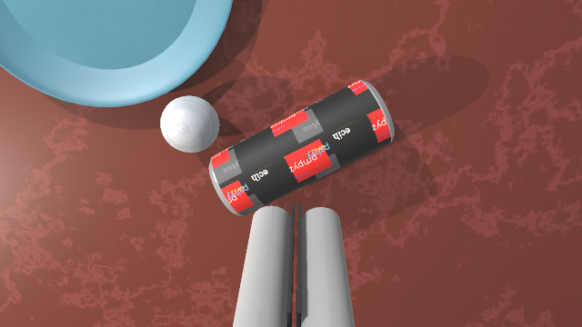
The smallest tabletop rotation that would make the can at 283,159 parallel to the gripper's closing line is 28 deg.
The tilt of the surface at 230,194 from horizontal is 1 deg.
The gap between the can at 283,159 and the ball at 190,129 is 8 millimeters.
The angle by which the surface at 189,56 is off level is 24 deg.
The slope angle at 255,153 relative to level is 41 deg.
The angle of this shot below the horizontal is 75 deg.
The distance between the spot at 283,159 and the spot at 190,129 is 68 millimeters.
